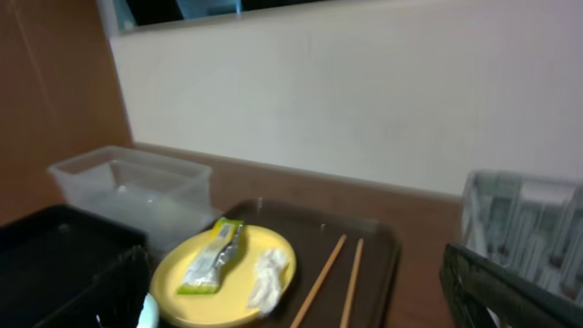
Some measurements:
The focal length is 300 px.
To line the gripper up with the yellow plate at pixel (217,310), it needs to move 3 inches to the left.
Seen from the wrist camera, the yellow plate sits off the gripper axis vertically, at 9 inches down.
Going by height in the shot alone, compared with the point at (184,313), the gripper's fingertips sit higher.
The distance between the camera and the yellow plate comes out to 14 inches.
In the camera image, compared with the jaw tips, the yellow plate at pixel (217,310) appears lower.
